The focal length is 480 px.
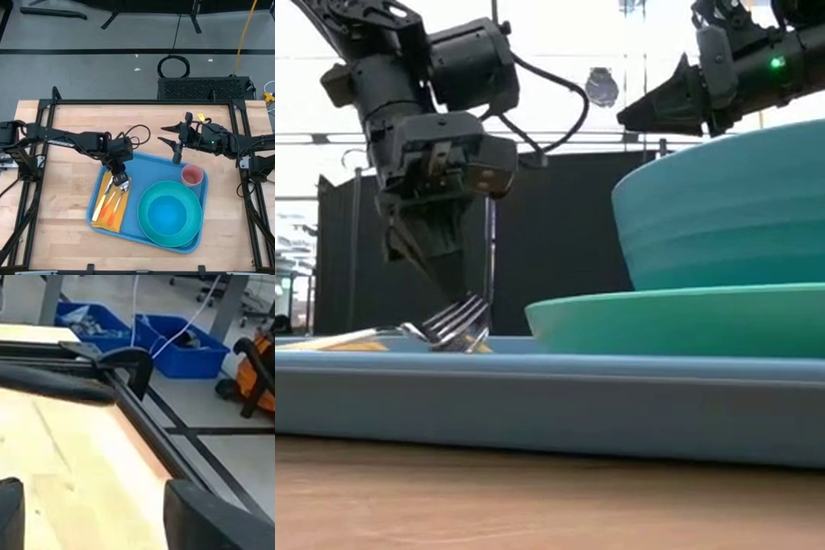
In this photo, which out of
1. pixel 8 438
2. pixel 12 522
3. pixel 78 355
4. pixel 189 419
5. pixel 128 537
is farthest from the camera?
pixel 189 419

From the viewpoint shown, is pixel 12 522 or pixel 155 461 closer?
pixel 12 522

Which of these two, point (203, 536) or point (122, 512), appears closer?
point (203, 536)

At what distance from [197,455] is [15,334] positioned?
1613 millimetres

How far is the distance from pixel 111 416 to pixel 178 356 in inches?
89.85

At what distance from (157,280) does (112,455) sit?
411.9 centimetres

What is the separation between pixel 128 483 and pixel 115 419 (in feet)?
0.407

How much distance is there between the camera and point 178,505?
0.097m

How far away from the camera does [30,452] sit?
0.499 meters

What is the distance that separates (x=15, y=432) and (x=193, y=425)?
1.993 metres

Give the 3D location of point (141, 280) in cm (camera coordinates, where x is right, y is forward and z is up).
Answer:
(1.9, 431.0, 117.4)

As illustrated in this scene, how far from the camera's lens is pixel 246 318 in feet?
12.991

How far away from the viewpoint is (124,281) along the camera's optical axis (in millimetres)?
4119

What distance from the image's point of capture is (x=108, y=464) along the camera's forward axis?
0.524 m

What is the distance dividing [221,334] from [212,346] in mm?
303

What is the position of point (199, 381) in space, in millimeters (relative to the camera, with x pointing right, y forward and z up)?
(353, 2994, 185)

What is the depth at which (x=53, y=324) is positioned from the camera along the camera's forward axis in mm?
2739

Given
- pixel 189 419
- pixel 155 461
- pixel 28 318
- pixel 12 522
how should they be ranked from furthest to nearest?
pixel 28 318 > pixel 189 419 > pixel 155 461 > pixel 12 522

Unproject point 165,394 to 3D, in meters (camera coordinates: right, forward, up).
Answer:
(0.139, 2.702, 0.096)

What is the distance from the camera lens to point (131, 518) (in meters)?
0.459

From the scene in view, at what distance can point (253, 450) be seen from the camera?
2.443 meters

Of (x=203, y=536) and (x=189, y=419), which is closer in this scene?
(x=203, y=536)

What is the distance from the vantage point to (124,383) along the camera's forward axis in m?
0.686
